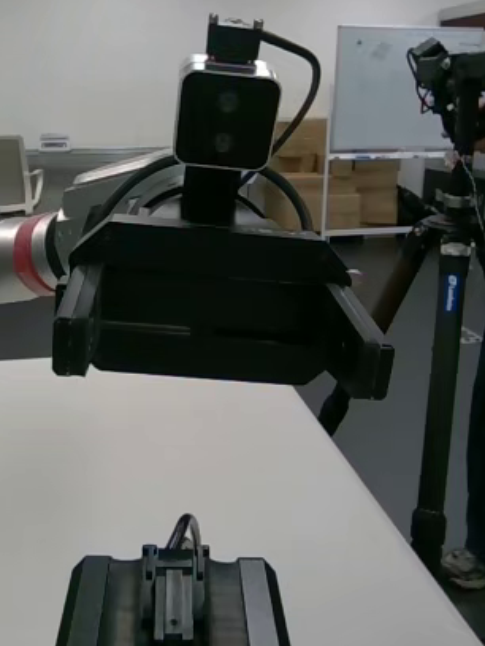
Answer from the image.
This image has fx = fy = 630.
pixel x=43, y=151 depth: 4.78 m.
distance pixel x=16, y=130 to pixel x=295, y=84: 2.32 m.
pixel x=325, y=195 z-depth: 5.03 m.
camera proximity pixel x=16, y=130 vs pixel x=322, y=420: Pixel x=322, y=420.
pixel x=468, y=16 distance from viewpoint: 5.21 m.
camera depth of pixel x=306, y=148: 5.13 m.
pixel x=295, y=84 depth value: 5.11 m.
